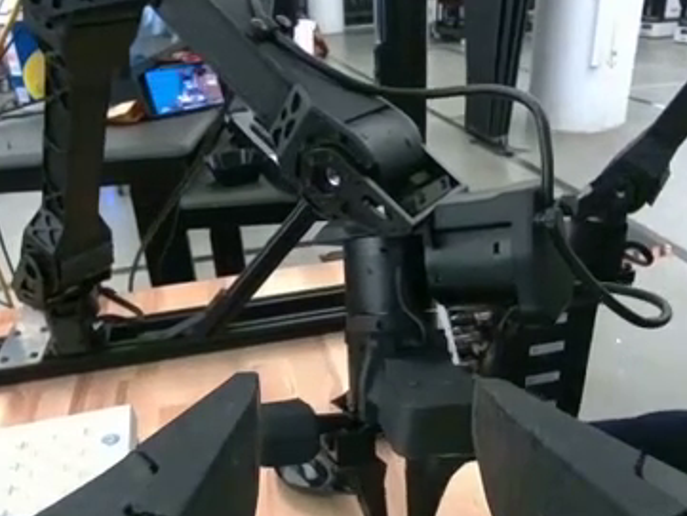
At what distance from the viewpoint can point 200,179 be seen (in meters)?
1.003

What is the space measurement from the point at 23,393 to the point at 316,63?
1.518 feet

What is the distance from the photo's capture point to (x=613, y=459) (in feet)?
0.243

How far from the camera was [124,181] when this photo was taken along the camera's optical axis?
36.25 inches

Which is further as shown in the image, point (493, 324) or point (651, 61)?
point (651, 61)

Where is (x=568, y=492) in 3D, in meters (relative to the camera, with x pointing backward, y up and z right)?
(-0.074, -0.028, 0.027)

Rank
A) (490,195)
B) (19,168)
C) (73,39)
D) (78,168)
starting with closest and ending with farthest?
(490,195) → (73,39) → (78,168) → (19,168)

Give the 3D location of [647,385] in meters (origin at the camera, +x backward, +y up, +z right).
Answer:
(-1.932, -0.399, 0.946)

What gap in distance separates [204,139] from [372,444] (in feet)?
2.346

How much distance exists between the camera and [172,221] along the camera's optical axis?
3.195ft

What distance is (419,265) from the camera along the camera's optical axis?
1.213 feet

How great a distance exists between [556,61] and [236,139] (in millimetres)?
3302

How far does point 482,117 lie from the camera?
13.657ft

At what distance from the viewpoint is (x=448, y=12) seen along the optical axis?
5.129 m

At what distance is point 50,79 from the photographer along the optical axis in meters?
0.472

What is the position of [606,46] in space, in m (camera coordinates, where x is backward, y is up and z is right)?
(-3.832, 1.263, 1.570)

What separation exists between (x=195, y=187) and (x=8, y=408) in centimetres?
48.1

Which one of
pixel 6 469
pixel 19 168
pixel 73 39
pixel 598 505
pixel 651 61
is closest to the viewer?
pixel 598 505

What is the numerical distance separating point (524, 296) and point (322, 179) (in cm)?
12.9

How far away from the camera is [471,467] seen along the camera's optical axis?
490 mm

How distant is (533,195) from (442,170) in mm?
76

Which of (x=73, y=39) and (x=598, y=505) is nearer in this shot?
(x=598, y=505)

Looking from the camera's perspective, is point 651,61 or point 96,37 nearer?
point 96,37
